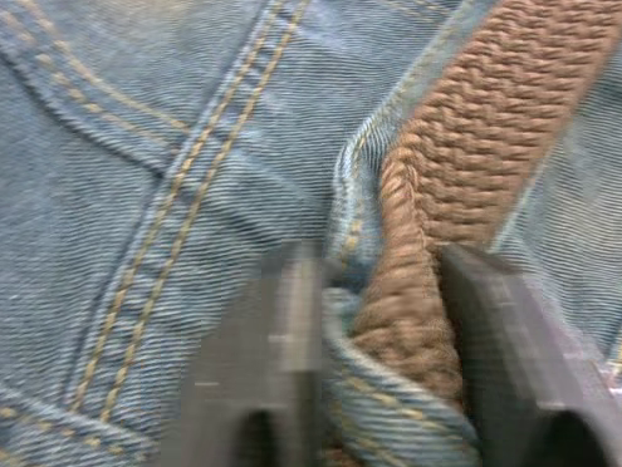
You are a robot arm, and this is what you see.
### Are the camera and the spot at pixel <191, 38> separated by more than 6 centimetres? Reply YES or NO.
YES

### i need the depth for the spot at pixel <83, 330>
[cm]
9.3 centimetres

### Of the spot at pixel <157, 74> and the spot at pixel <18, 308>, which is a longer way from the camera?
the spot at pixel <157, 74>

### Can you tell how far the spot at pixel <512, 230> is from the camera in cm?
11.3 centimetres

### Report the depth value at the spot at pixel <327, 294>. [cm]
8.2 centimetres

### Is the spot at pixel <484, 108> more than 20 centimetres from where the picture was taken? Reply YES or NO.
NO

